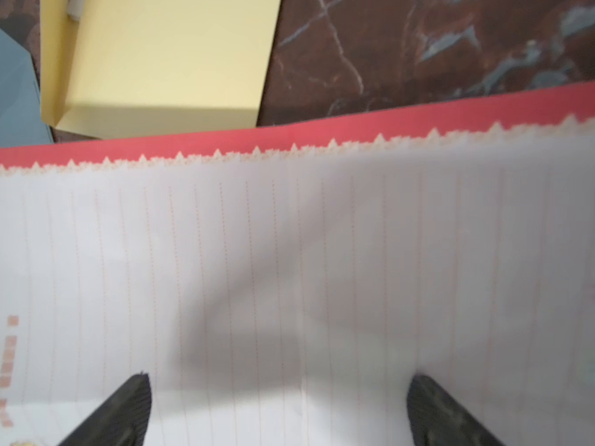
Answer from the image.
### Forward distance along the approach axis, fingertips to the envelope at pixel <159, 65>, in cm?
7.9 cm.

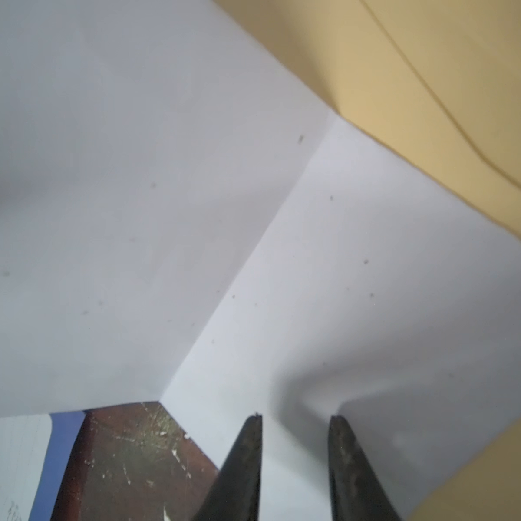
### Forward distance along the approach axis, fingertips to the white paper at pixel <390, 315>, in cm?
1.0 cm.

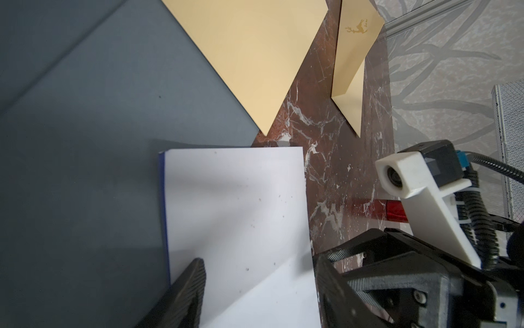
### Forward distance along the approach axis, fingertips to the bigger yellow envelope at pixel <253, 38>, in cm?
9.9 cm.

